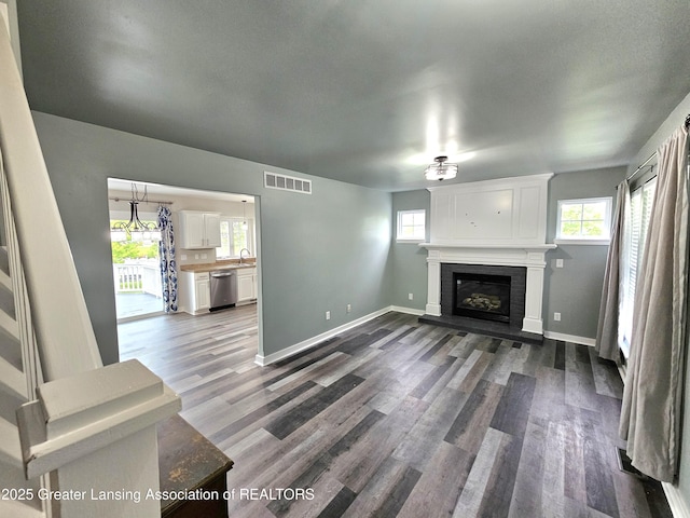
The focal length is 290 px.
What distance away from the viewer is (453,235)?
5.16 metres

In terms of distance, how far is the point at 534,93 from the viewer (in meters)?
1.76

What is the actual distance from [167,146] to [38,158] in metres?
2.22

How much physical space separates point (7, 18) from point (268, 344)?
3.27 meters

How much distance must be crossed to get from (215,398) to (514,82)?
11.4ft

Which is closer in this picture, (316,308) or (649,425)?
(649,425)

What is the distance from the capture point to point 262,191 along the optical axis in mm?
3479

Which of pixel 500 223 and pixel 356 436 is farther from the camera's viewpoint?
pixel 500 223

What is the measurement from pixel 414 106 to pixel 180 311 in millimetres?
6135

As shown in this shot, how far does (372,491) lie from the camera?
73.4 inches

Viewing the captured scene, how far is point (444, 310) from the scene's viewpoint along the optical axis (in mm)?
5352

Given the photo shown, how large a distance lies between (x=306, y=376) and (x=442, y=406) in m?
1.47

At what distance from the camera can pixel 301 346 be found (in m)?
4.08

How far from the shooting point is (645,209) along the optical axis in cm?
274

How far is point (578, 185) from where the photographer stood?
410cm

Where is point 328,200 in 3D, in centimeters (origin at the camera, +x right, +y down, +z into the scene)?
(-25, -88, 439)

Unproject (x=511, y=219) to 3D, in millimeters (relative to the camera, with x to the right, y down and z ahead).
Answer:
(2603, -615, 4582)

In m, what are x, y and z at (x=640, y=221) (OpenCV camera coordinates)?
(2.87, -0.36, 2.84)

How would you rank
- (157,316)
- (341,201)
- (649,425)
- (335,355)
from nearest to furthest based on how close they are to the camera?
(649,425) < (335,355) < (341,201) < (157,316)

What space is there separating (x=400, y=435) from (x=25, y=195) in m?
2.60

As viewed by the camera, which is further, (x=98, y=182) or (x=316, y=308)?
(x=316, y=308)

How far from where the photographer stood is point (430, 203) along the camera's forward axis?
213 inches

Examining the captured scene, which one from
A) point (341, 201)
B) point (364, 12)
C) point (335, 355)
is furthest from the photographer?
point (341, 201)
